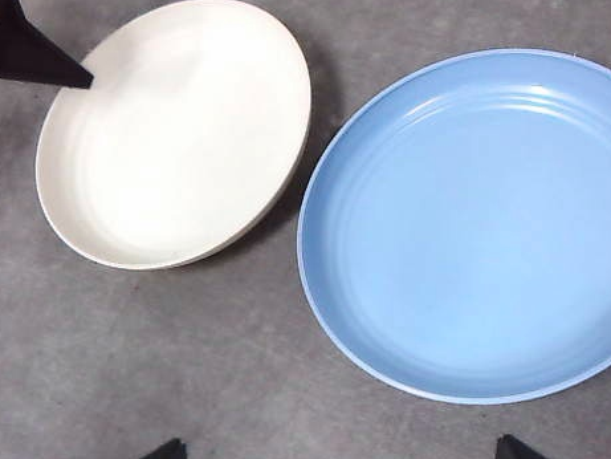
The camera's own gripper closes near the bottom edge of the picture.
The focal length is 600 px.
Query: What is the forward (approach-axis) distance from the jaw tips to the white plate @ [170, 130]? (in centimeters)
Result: about 34 centimeters
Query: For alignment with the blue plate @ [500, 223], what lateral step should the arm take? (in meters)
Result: 0.09 meters to the right
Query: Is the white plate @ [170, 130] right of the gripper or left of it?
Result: left
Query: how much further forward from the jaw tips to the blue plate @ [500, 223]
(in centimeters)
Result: about 22 centimeters
